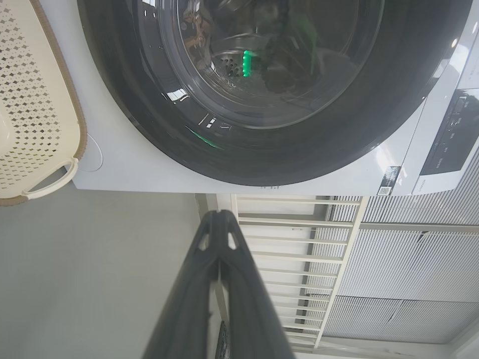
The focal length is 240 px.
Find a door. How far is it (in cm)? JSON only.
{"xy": [305, 159], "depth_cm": 37.7}
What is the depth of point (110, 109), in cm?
41.3
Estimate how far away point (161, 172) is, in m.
0.48
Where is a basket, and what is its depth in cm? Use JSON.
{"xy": [31, 100], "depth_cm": 39.7}
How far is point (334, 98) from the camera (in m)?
0.35
